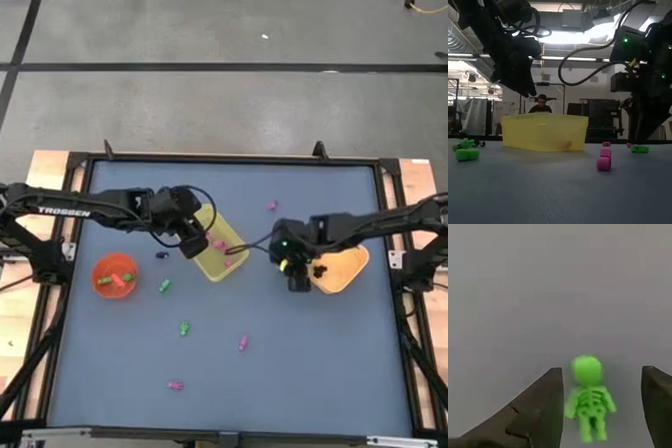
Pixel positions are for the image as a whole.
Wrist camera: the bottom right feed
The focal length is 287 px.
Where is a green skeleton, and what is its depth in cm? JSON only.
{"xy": [589, 401], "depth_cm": 11.7}
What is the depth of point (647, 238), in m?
0.126
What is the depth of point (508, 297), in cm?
12.5
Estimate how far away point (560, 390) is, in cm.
8.9
